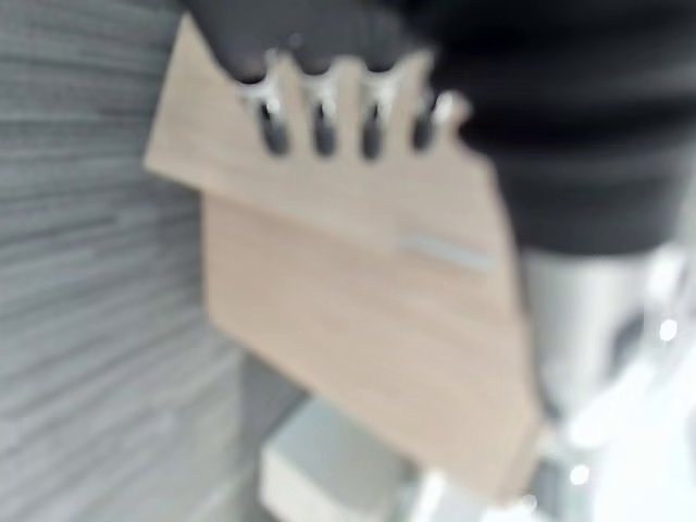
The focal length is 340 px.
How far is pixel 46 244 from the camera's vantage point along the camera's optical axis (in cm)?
53.6

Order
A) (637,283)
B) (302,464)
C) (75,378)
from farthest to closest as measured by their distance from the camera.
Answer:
(302,464) → (75,378) → (637,283)

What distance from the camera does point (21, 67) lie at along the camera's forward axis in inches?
17.60

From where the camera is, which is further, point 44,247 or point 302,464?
point 302,464

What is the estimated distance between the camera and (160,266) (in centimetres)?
71.5

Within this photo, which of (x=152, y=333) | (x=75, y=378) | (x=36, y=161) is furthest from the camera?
(x=152, y=333)

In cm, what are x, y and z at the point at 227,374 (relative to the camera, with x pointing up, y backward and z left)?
(-25.9, -93.5, 35.0)

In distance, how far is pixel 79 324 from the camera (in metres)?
0.618

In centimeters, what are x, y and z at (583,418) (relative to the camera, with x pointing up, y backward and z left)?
(-6.3, -15.7, -10.5)

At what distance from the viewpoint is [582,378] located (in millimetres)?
134

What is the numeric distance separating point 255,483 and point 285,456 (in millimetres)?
229

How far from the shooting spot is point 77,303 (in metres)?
0.604

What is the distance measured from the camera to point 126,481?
2.542 ft

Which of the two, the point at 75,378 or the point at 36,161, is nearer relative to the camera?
the point at 36,161

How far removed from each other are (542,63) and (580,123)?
0.78 inches

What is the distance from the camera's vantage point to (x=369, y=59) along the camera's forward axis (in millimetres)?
90

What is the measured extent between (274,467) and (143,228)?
808 millimetres

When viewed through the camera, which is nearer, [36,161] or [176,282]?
[36,161]

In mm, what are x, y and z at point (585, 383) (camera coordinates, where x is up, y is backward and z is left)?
(-41, -134, -91)

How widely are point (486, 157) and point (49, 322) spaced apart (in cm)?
74.3

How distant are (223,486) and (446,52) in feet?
4.069

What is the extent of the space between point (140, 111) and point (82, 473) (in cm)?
71.8

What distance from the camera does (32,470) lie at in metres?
0.611
